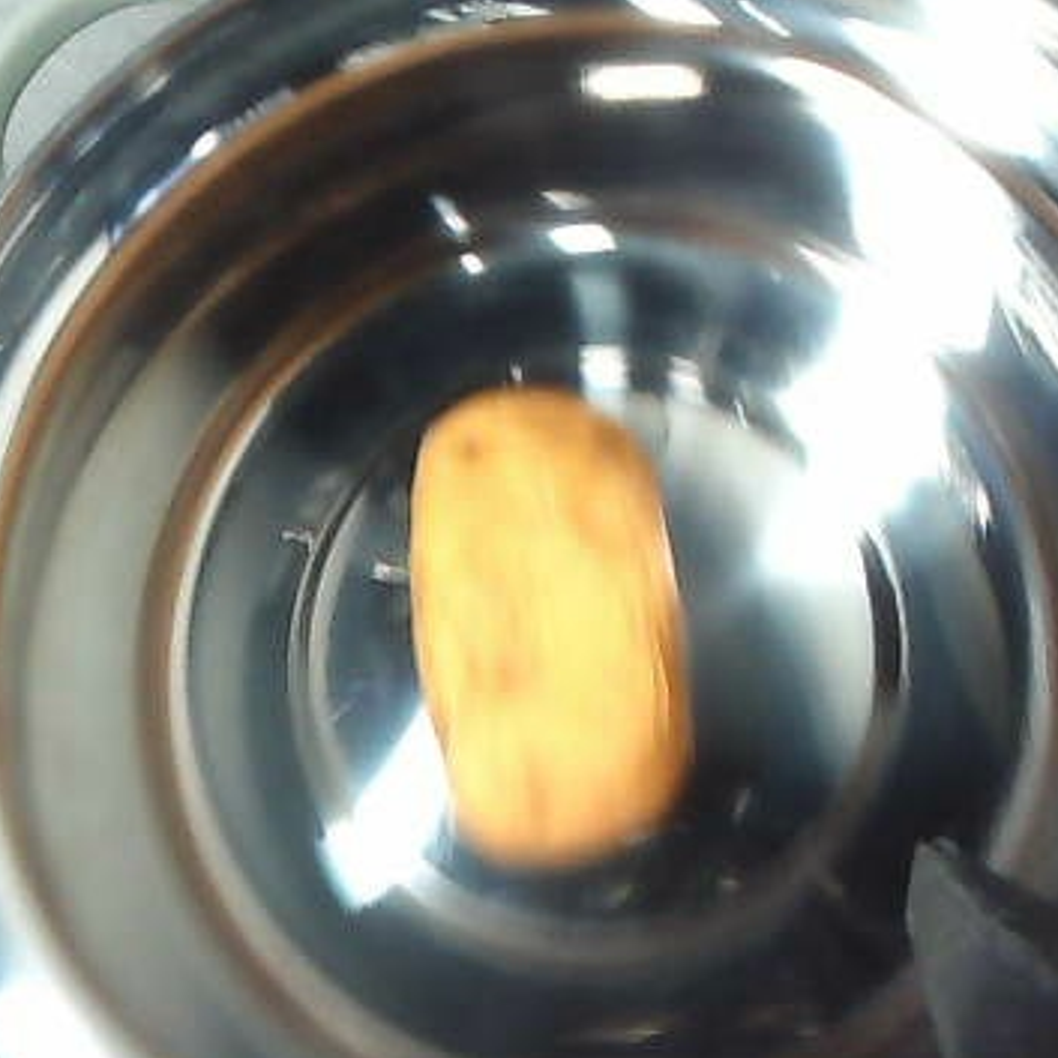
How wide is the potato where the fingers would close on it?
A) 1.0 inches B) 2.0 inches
B)
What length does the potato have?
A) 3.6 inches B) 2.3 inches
A)
